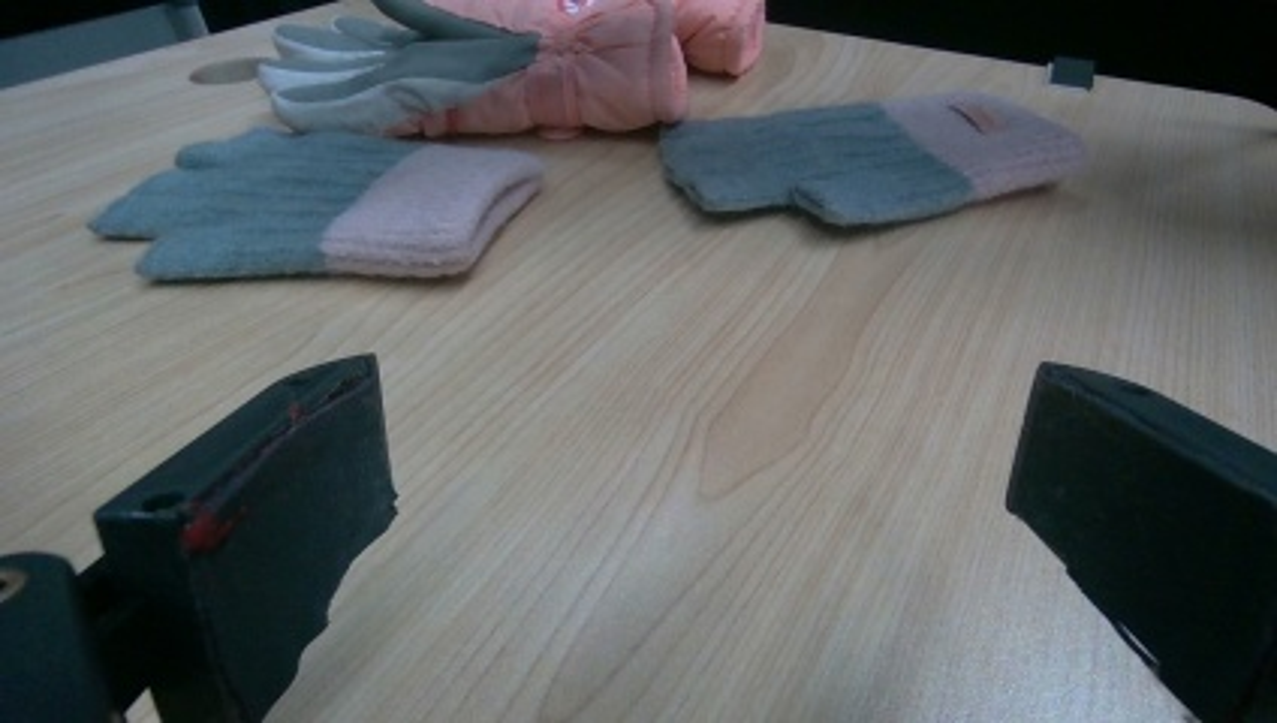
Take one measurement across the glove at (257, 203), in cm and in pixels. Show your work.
Physical span ~ 15.9 cm
Opposite edges: (109, 206), (528, 200)
Span in the image = sqrt((528 - 109)**2 + (206 - 200)**2) = 419 px
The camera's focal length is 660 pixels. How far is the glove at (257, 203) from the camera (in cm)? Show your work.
Distance from the camera = focal length * physical span / span in the image = 660 * 15.9 / 419 = 25.0 cm
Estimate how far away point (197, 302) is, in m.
0.21
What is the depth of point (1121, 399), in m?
0.07
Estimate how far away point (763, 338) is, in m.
0.20
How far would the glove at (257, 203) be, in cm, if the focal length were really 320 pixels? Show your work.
Distance from the camera = focal length * physical span / span in the image = 320 * 15.9 / 419 = 12.1 cm
